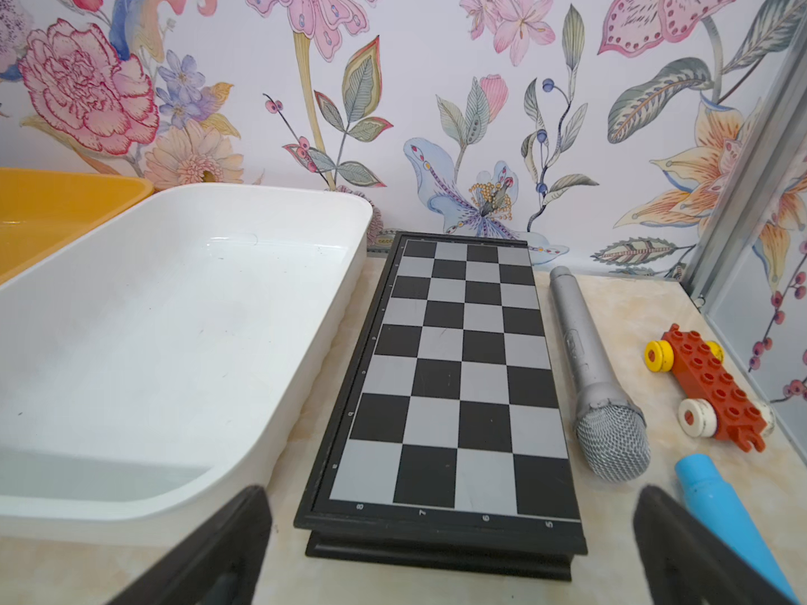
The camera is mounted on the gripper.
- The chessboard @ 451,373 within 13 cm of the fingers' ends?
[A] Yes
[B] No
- [B]
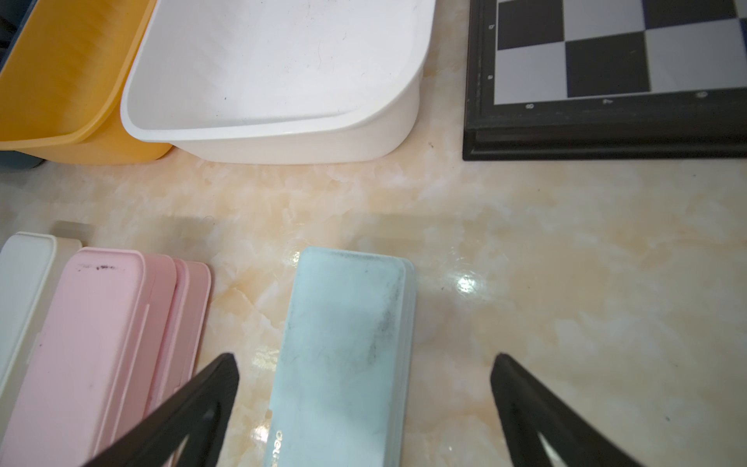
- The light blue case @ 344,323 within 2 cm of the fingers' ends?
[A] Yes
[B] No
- [B]
